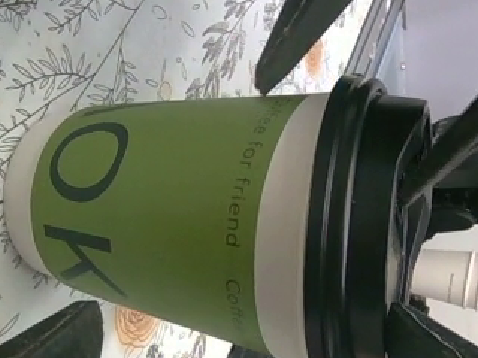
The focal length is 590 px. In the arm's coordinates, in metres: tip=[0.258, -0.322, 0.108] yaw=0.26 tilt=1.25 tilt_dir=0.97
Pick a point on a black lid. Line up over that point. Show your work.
Black lid: pixel (360, 245)
Going straight down, the gripper lands at: (242, 314)
Gap right in the image: about 0.003 m
Gap up in the image: about 0.020 m
Image right, in the arm's axes = (cos(yaw), sin(yaw)) = (cos(0.26), sin(0.26)) = (0.966, 0.257)
Image up, in the arm's axes = (-sin(yaw), cos(yaw)) = (-0.257, 0.966)
Move = gap right * image right + gap up * image up = 0.003 * (0.966, 0.257) + 0.020 * (-0.257, 0.966) = (-0.002, 0.020) m
Goal = tip + move = (0.258, -0.322) + (-0.002, 0.020) = (0.256, -0.302) m
Length of the move = sqrt((-0.002)^2 + 0.020^2) = 0.02010 m
Lined up before the move (within 0.02 m)? 0.02010 >= 0.02, so no
